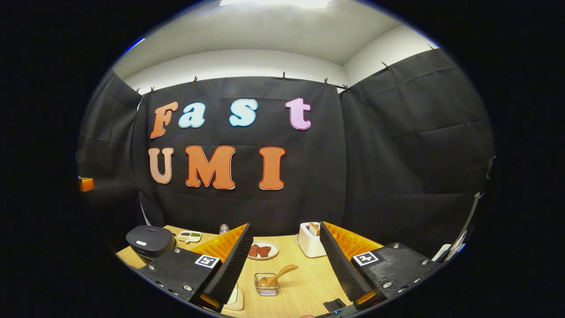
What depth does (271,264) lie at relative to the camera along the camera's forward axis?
0.475m

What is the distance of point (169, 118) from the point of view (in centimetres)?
75.7

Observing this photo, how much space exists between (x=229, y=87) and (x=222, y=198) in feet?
3.011

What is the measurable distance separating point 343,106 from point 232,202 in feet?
4.053

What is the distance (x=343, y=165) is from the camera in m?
0.987

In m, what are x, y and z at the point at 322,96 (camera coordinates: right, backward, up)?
(0.307, -1.014, 0.616)

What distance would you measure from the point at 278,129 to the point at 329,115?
1.433 feet

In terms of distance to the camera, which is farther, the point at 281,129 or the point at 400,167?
the point at 281,129

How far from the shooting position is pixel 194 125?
80.8 centimetres

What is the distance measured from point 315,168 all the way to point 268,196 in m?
0.384

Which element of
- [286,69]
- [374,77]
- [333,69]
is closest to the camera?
[374,77]

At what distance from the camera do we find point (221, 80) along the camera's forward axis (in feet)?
2.820

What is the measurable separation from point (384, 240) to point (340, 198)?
1.654 feet

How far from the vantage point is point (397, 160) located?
61.4cm

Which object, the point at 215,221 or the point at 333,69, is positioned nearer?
the point at 215,221

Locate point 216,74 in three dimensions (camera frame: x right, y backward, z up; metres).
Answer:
(-0.597, -0.875, 0.849)

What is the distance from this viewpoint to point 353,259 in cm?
6.2

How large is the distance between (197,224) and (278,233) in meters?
0.600

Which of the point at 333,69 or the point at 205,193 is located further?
the point at 333,69

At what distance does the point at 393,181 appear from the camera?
61.9 centimetres

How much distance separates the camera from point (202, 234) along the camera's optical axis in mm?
702

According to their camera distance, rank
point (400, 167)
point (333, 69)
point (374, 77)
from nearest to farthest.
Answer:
point (400, 167) → point (374, 77) → point (333, 69)

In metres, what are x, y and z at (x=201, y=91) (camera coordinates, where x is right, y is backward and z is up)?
(-0.657, -0.821, 0.623)
